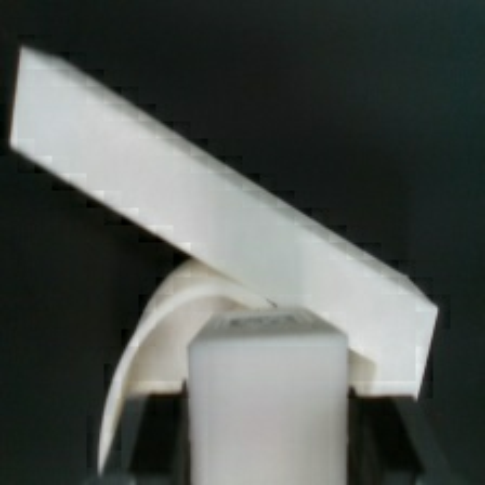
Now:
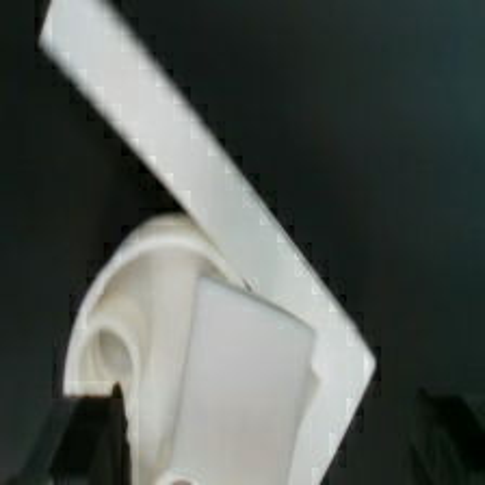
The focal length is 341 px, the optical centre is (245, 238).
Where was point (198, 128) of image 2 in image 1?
[186, 162]
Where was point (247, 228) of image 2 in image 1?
[260, 239]
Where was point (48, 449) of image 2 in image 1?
on the gripper
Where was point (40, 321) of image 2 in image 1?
[72, 444]
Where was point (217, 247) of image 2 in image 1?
[231, 278]
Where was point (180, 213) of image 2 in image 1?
[191, 259]
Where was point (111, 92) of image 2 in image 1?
[90, 176]
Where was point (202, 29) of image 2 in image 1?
[178, 53]
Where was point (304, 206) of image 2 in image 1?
[322, 178]
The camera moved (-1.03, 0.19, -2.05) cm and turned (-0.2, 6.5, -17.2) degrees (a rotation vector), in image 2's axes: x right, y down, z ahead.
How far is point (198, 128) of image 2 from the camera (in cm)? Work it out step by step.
Same point in image 1: (186, 162)
Lens distortion: small, but non-square pixels can throw off triangulation
Depth by eye ≈ 14.7 cm
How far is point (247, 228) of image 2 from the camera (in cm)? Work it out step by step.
Same point in image 1: (260, 239)
Lens distortion: small
With the camera's turn undone = (260, 239) rotated by (0.2, -6.5, 17.2) degrees = (221, 236)
Shift in x = 221 − 247 = -26 px
Pixels from centre = 221 − 245 = -24 px
Depth = (focal length × move right − pixels from centre × move ahead) ÷ shift = (341 × (-1.03) − (-24) × (-2.05)) ÷ (-26) = (-351.23 − 49.2) ÷ (-26) = -400.43 ÷ (-26) = 15.4 cm
